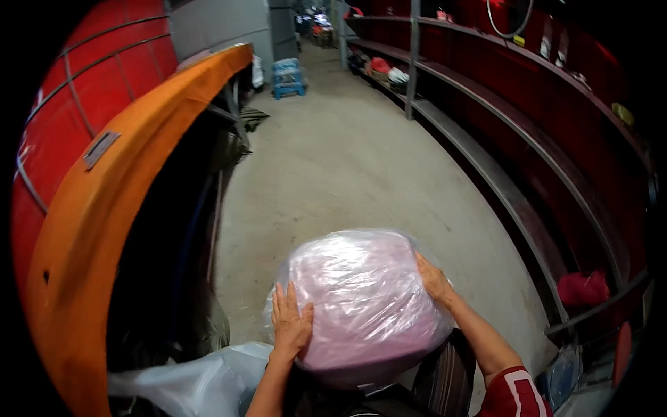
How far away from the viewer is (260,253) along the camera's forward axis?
1.05 metres

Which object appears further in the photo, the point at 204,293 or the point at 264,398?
the point at 204,293

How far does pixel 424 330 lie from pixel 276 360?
0.931 feet

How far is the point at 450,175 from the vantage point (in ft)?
4.29

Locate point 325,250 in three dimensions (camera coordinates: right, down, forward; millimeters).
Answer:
(-23, 55, 449)

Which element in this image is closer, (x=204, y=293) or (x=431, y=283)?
(x=431, y=283)

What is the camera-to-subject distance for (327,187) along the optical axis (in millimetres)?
1264

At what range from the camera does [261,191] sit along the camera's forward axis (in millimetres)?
1289

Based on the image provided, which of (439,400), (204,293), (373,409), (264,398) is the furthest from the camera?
(204,293)

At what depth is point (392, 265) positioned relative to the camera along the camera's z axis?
1.371 feet

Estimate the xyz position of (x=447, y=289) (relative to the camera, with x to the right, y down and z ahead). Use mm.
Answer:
(229, 134, 388)

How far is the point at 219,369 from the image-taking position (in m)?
0.35

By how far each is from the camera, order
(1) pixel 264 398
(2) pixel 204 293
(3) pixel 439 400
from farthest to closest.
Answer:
(2) pixel 204 293, (3) pixel 439 400, (1) pixel 264 398

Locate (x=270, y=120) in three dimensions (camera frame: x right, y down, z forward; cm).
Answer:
(-66.8, -103.6, 187.6)

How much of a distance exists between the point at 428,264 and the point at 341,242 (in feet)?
0.66

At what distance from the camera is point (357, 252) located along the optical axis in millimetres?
431

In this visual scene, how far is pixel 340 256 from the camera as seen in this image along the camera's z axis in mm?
429

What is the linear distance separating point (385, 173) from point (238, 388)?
1.34 m

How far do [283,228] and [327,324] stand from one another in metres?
0.83

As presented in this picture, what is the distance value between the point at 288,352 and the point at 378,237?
12.06 inches

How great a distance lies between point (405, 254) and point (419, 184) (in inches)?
37.97

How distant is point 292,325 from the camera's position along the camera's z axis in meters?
0.36
